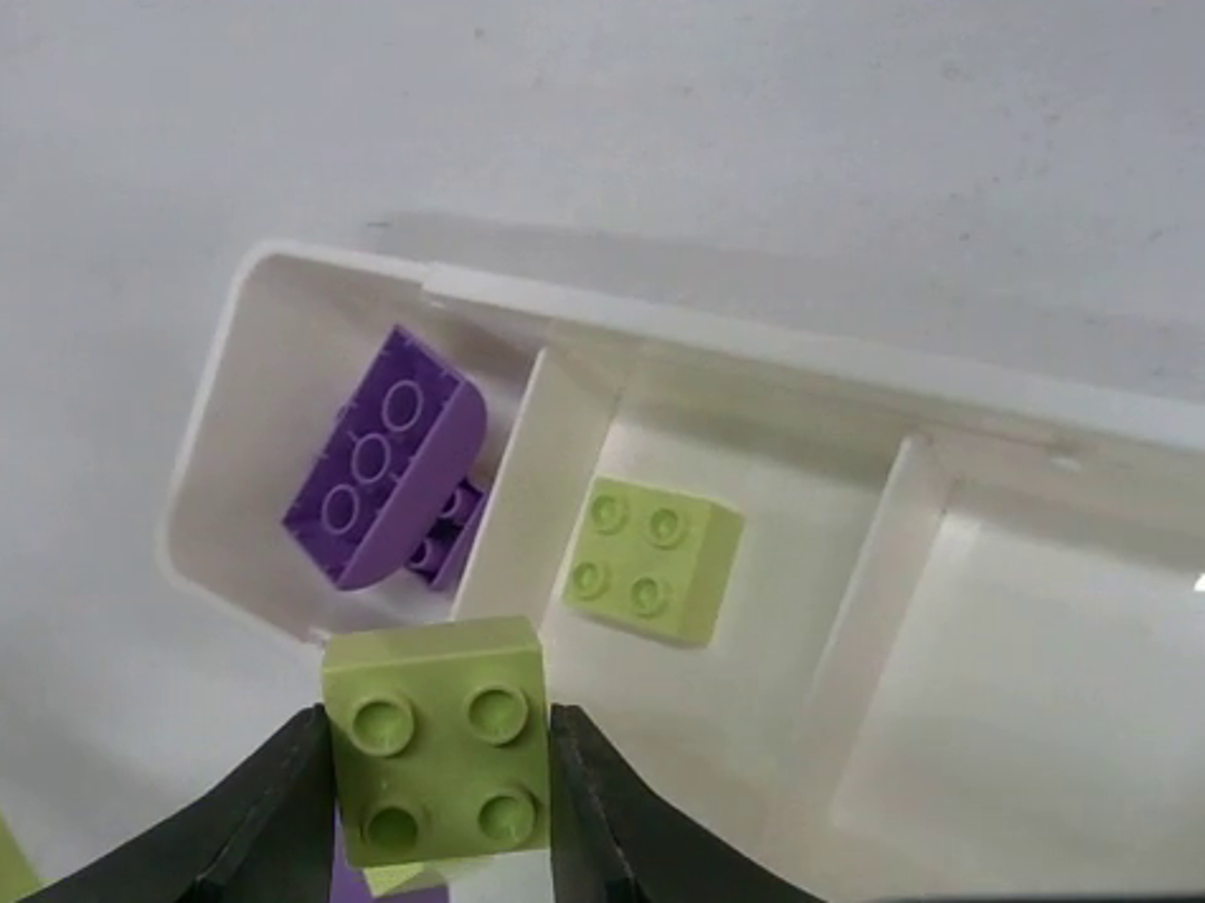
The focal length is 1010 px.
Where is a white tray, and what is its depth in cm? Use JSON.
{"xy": [990, 670], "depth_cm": 20.1}
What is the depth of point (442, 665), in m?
0.141
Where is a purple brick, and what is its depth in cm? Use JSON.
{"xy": [409, 435], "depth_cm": 25.2}
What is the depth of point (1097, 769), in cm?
18.8
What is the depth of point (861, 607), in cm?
18.6
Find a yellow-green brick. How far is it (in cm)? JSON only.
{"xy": [437, 708], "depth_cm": 14.4}
